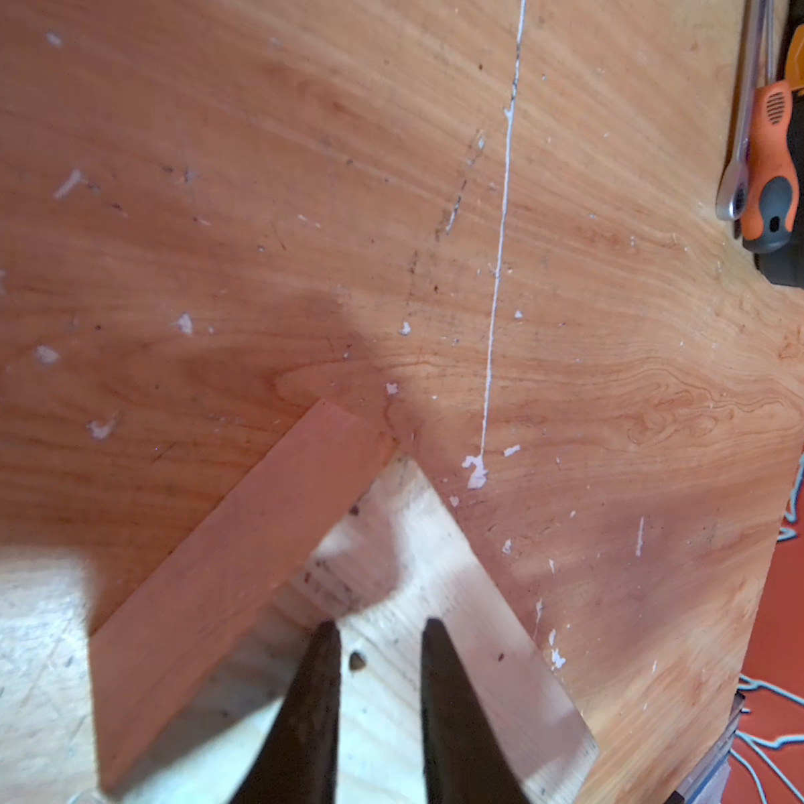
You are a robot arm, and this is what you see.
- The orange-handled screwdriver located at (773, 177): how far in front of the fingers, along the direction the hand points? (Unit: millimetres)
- 212mm
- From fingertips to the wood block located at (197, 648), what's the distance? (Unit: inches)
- 1.4in
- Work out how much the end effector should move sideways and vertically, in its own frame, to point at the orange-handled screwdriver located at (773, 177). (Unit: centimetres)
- right 22.2cm, then up 7.3cm
